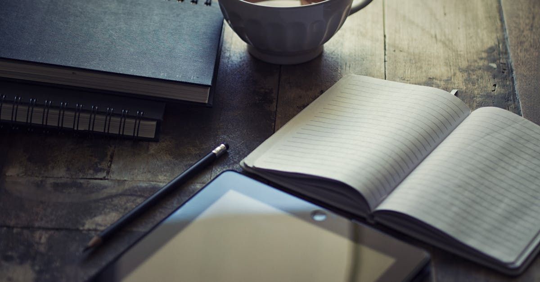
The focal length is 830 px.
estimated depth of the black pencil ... 0.663 m
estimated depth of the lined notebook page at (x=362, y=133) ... 0.693 m
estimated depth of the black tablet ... 0.624 m
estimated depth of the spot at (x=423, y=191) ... 0.635 m
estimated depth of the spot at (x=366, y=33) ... 0.872 m
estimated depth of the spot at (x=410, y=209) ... 0.621 m
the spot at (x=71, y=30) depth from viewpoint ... 0.762 m
